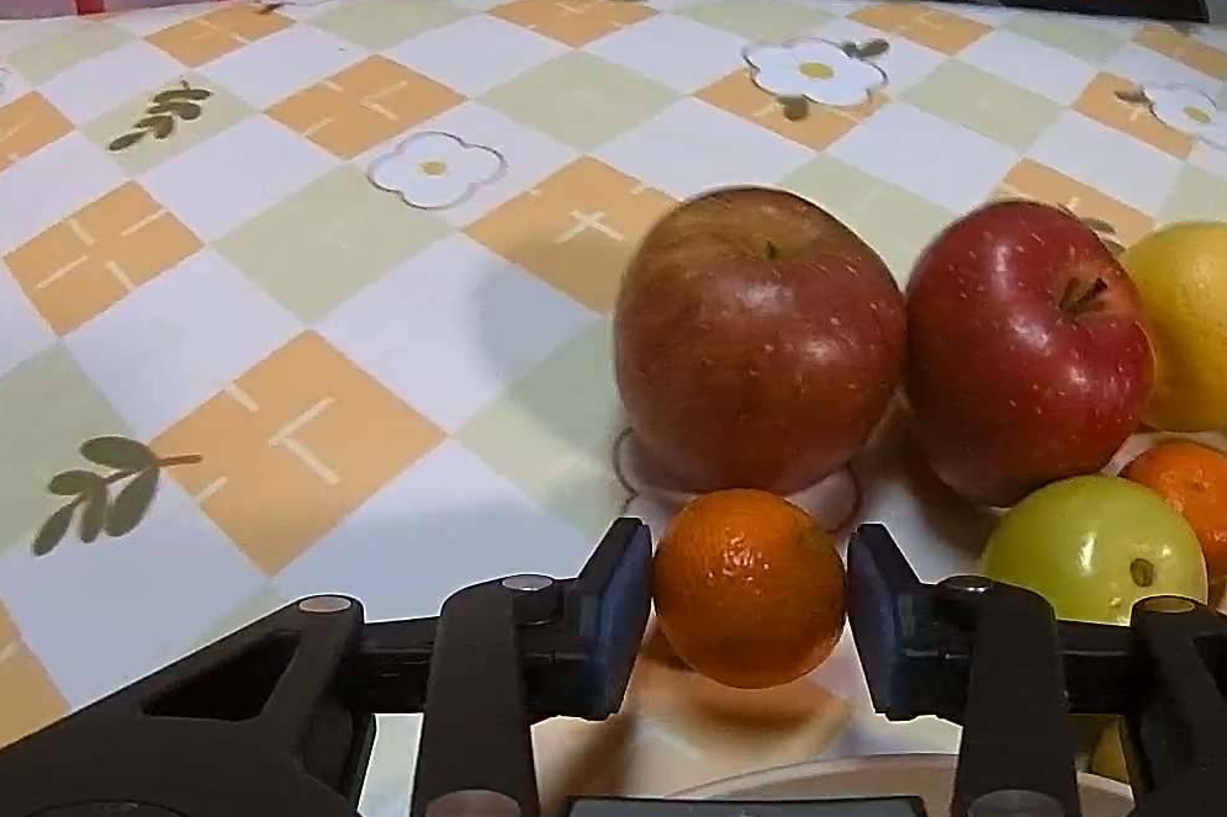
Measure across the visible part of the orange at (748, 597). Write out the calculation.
Actual size ~ 3.4 cm
Endpoints: (748, 489), (748, 688)
Apparent size = 688 - 489 = 199 px
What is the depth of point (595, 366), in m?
0.226
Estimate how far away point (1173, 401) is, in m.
0.209
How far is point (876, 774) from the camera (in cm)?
13.4
